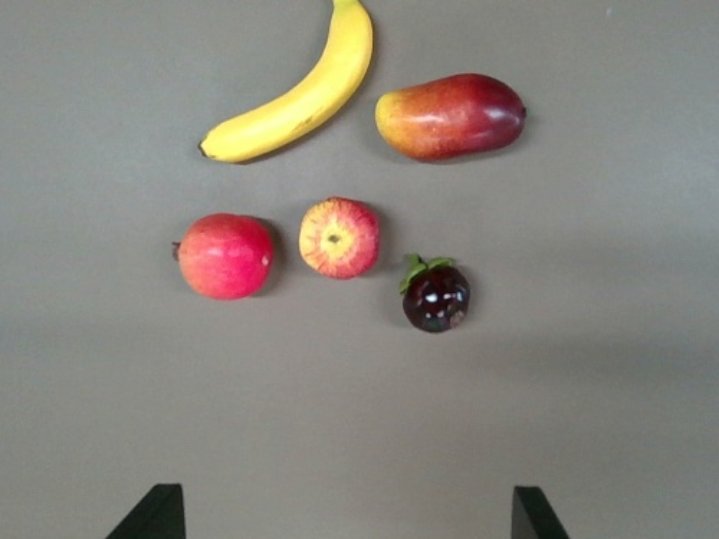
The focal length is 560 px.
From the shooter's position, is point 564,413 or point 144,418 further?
point 144,418

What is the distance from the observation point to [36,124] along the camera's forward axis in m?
0.54

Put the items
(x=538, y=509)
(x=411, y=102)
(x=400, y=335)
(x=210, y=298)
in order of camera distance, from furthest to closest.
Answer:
(x=400, y=335)
(x=210, y=298)
(x=411, y=102)
(x=538, y=509)

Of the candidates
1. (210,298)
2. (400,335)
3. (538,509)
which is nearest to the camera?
(538,509)

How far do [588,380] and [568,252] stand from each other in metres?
0.12

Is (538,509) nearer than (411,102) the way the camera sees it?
Yes

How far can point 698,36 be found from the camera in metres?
0.47

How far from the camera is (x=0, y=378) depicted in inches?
22.98

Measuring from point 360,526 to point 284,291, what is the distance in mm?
257

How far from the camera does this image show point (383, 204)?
51.7 cm

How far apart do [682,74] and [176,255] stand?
466 millimetres

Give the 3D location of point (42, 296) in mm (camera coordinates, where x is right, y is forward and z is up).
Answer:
(-316, 566, -28)

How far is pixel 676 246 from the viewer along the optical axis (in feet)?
1.60

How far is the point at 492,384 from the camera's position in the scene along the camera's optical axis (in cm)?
52.5

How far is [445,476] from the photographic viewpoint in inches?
21.39

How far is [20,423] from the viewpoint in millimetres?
589

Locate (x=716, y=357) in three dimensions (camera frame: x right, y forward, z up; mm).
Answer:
(332, 497, -81)

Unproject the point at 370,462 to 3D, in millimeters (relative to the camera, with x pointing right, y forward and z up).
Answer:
(11, 550, -194)

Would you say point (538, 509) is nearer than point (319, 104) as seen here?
Yes

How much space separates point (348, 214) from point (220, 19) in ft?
0.71

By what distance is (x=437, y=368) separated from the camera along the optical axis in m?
0.53

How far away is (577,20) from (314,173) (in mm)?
261

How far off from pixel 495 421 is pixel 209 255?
30.8cm
